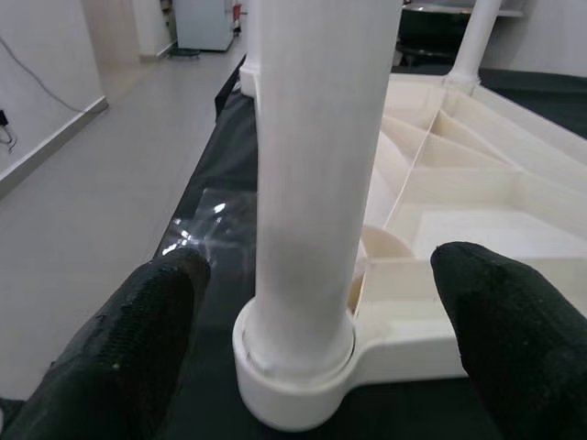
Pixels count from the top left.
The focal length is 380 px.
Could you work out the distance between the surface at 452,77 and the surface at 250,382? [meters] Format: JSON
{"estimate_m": 0.550}
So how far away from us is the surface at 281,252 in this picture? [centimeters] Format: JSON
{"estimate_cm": 12.4}
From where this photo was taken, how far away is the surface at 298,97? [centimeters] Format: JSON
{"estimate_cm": 10.0}
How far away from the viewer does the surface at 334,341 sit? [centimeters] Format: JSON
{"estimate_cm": 15.2}
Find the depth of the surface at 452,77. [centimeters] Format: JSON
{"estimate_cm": 55.4}
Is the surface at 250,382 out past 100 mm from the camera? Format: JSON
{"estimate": true}
